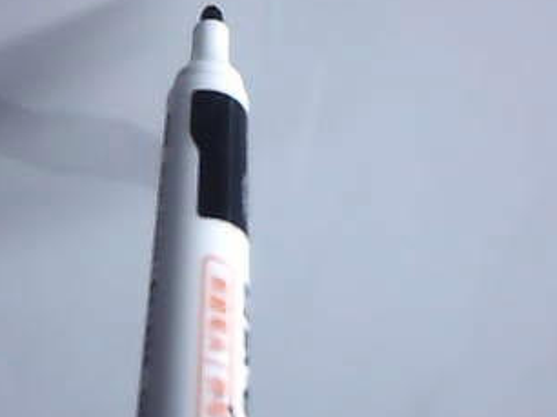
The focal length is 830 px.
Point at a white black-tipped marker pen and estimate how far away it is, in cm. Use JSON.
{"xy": [192, 399], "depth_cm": 9.8}
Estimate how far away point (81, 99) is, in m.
0.221
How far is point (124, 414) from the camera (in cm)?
30.8
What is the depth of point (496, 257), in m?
0.242
